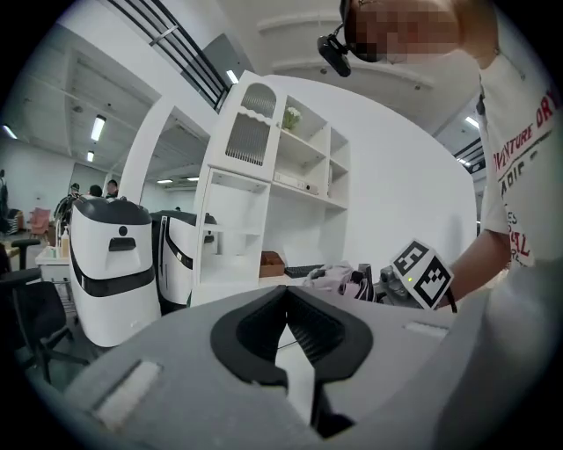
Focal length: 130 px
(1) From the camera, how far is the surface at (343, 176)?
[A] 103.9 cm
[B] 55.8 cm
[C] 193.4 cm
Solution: A
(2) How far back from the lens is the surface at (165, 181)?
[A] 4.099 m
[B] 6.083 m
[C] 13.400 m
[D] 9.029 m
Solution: A
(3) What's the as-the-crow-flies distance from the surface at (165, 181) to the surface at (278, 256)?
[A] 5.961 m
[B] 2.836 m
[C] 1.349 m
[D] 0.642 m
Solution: A
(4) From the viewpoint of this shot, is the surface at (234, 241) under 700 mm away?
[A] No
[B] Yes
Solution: A
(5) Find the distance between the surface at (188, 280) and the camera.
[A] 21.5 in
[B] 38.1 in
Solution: B
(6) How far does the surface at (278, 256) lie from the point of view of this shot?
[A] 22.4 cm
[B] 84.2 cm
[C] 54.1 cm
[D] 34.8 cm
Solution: B
